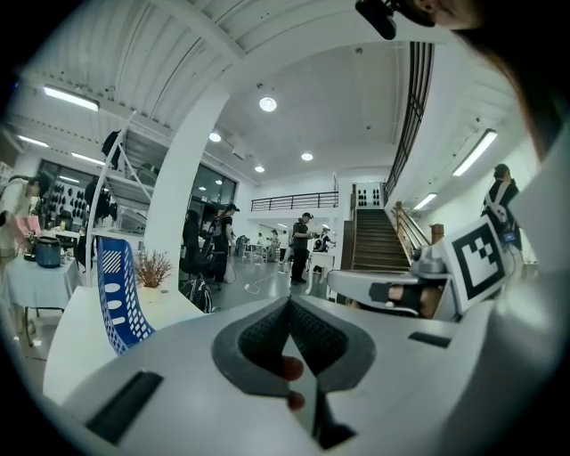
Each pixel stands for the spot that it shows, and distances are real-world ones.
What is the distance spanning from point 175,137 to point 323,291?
119.45 inches

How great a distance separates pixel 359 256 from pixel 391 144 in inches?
221.06

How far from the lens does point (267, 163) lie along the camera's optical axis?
687.7 cm

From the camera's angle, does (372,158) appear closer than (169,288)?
No

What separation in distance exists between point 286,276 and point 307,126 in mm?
5553

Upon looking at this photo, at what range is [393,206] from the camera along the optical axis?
3637mm

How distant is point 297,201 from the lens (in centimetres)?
664.1

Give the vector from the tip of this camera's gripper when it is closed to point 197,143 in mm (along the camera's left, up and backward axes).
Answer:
(763, 775, -780)

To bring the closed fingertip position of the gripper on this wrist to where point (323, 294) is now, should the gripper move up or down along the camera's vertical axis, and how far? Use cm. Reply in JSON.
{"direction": "down", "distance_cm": 114.9}

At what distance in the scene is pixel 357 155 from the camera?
5401mm

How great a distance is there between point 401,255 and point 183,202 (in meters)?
3.785

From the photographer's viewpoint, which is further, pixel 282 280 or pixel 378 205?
pixel 378 205

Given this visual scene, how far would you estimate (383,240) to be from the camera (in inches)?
121.48

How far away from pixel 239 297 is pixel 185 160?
182.5 centimetres

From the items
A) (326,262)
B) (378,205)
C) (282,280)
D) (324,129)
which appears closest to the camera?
(326,262)

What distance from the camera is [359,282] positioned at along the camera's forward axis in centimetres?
11.9

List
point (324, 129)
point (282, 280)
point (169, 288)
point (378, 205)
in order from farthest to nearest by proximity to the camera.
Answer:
point (378, 205)
point (324, 129)
point (282, 280)
point (169, 288)

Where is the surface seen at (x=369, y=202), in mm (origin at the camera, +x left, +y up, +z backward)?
(-4450, 1460, -6556)

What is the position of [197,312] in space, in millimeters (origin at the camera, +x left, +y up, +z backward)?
(425, -392, -506)

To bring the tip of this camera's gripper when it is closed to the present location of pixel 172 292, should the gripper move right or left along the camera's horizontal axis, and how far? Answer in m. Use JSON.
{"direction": "left", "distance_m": 0.688}

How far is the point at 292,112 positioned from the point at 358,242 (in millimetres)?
4982

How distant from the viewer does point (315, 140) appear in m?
5.187

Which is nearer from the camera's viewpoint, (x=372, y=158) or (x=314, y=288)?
(x=314, y=288)

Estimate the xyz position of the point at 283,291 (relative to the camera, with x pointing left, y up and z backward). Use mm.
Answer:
(64, -1160, -2361)

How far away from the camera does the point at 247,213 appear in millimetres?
7296

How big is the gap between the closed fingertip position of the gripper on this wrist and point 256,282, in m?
2.857

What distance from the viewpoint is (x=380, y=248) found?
112.53 inches
